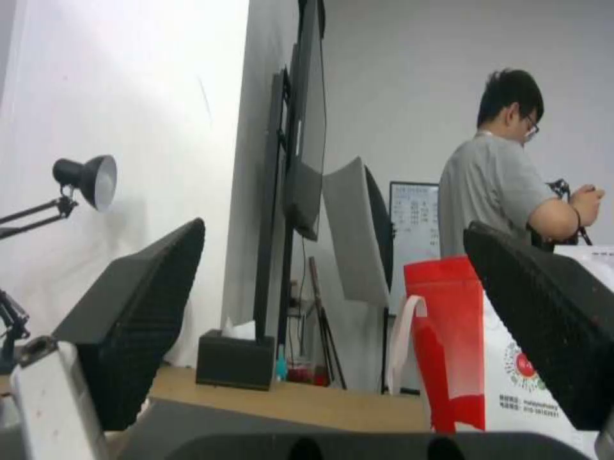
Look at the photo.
Q1. What's the depth to the spot at pixel (x=142, y=218) in cm? A rough figure will do. Number only.
A1. 101

Q2. Roughly how far is the spot at pixel (x=400, y=58) from the spot at pixel (x=142, y=218) in the actual scene in cm? A rough figure will do. Number only.
A2. 305

Q3. quick check: the spot at pixel (x=400, y=58) or the spot at pixel (x=265, y=272) closer to cam?
A3. spot at pixel (x=265, y=272)

Q4. Could you tell me how far apart the spot at pixel (x=389, y=142) and the spot at pixel (x=390, y=254) really are in cm? A rough figure will do. Number only.
A4. 147

Q5. The spot at pixel (x=390, y=254) — depth in cm? A rough figure will do. Number only.
A5. 202

